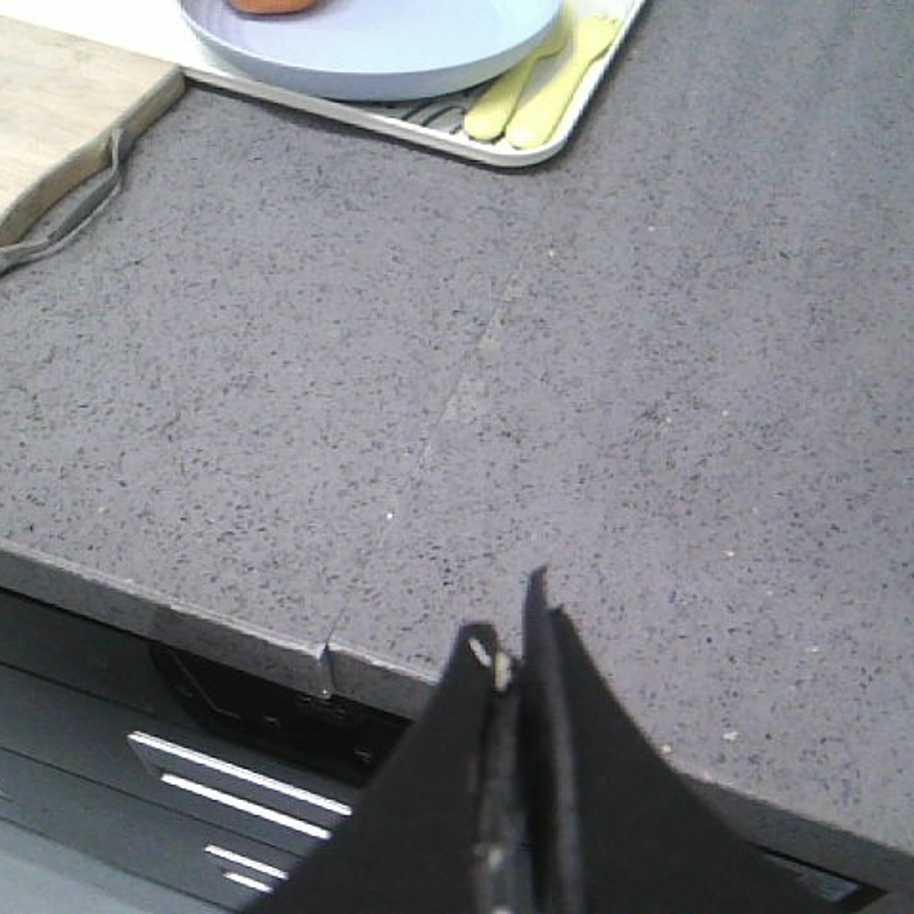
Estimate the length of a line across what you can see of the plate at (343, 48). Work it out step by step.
Physical size ~ 16.9 cm
Edges: (212, 50), (530, 50)
Apparent size = 530 - 212 = 318 px
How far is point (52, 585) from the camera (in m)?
0.35
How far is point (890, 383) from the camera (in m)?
0.42
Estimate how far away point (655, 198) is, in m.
0.49
